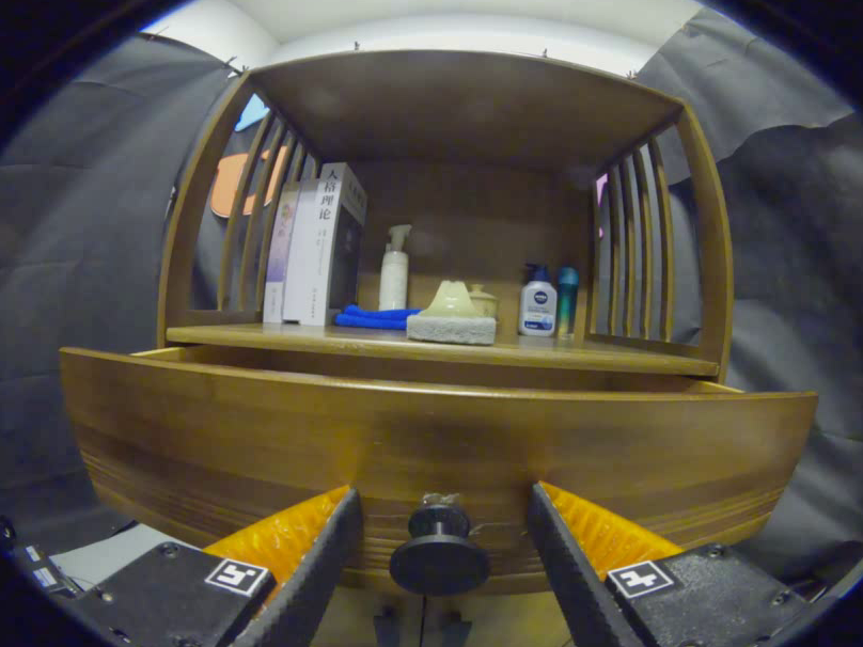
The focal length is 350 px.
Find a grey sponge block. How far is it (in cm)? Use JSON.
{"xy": [429, 329], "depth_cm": 26.5}
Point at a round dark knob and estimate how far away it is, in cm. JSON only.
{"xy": [439, 562], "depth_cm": 10.1}
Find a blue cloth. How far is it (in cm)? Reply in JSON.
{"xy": [354, 316], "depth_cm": 43.7}
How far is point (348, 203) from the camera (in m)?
0.45
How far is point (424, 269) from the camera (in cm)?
57.4
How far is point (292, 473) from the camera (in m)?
0.14
